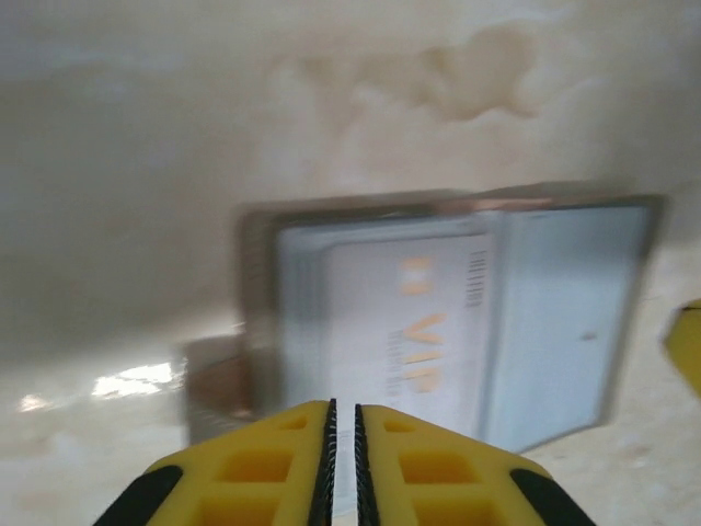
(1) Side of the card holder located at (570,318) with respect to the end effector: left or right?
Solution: Right
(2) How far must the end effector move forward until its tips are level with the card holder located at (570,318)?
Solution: Around 66 mm
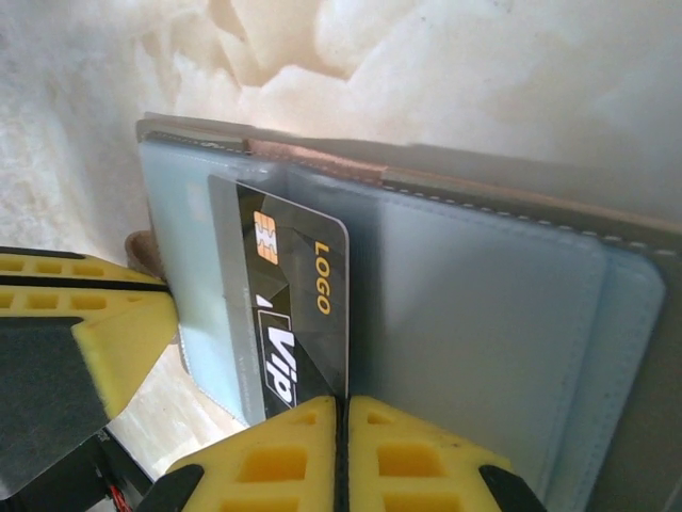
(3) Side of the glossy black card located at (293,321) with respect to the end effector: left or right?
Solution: Left
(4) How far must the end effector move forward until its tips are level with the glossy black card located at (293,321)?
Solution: Around 14 mm
